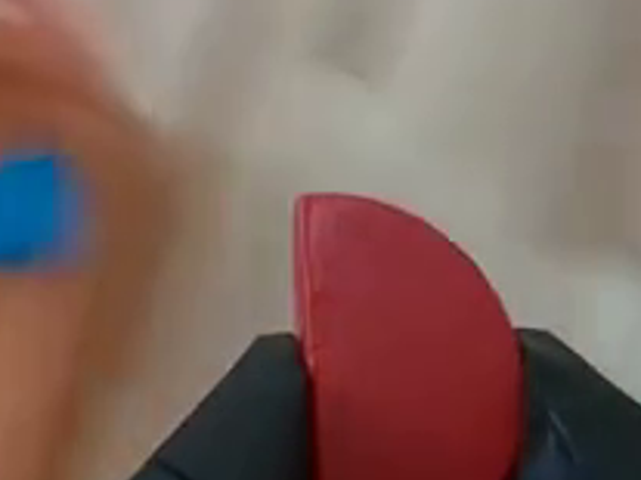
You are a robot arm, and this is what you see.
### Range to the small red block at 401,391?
3.6 inches

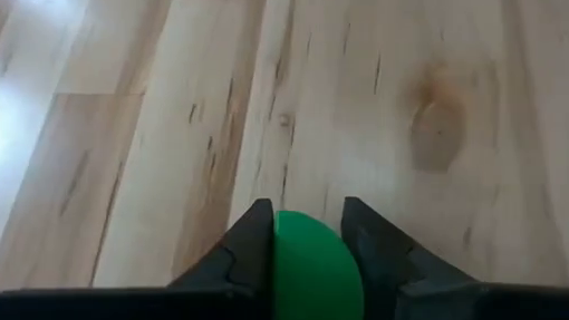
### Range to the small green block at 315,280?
3.1 inches

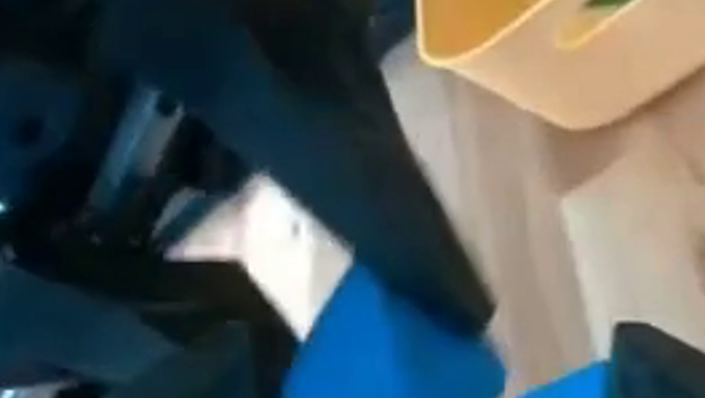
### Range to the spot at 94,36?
5.6 inches

